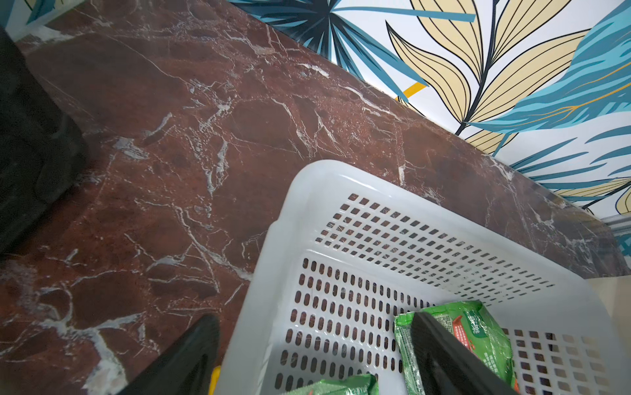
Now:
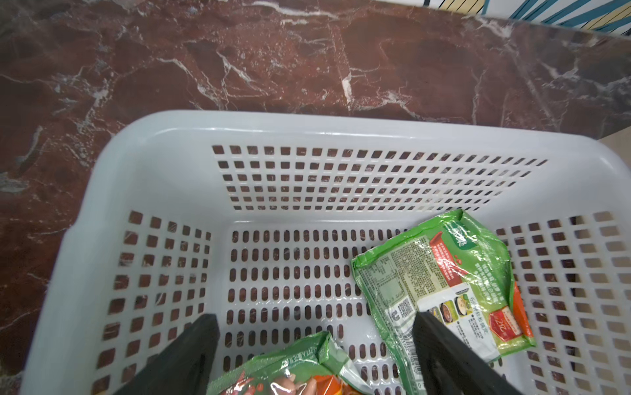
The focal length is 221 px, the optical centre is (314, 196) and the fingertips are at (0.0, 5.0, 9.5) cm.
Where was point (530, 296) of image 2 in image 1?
[526, 393]
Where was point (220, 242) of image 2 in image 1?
[294, 263]
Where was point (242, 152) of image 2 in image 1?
[366, 204]
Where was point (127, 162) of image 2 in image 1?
[308, 186]
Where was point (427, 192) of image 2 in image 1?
[456, 276]
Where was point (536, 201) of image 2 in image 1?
[538, 314]
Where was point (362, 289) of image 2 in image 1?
[400, 346]
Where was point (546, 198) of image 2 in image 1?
[546, 314]
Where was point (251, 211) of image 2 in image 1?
[325, 246]
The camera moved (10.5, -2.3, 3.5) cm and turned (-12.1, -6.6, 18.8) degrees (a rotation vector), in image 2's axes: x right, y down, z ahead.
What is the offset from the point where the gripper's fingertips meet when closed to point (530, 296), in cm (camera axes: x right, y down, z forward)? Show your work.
Match in image 1: (526, 393)
Lens distortion: small
With the camera's turn undone = (526, 393) rotated by (12.1, 6.6, -18.8) degrees = (596, 264)
Parallax in x = 596 - 530 = 66 px
Pixels from centre = 596 - 314 = 282 px
Depth = (focal length * move right - pixels from centre * move ahead) / parallax = (221 * 10.5 - 282 * 3.5) / 66 = (2320.5 - 987) / 66 = 1333.5 / 66 = 20.2 cm
Right of the camera ~ 19.7 cm
Down from the camera ~ 8.5 cm
Offset = (right, down, depth) - fingertips = (19.7, 8.5, 20.2) - (0.0, 5.0, 9.5) = (19.7, 3.5, 10.7) cm
Between the fingers? no
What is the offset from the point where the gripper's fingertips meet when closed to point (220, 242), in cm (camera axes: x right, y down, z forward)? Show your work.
Match in image 1: (294, 263)
Lens distortion: small
With the camera's turn undone = (294, 263) rotated by (12.1, 6.6, -18.8) degrees = (334, 214)
Parallax in x = 334 - 220 = 114 px
Pixels from centre = 334 - 314 = 20 px
Depth = (focal length * move right - pixels from centre * move ahead) / parallax = (221 * 10.5 - 20 * 3.5) / 114 = (2320.5 - 70) / 114 = 2250.5 / 114 = 19.7 cm
Right of the camera ~ -8.4 cm
Down from the camera ~ 3.8 cm
Offset = (right, down, depth) - fingertips = (-8.4, 3.8, 19.7) - (0.0, 5.0, 9.5) = (-8.4, -1.2, 10.2) cm
Between the fingers? no
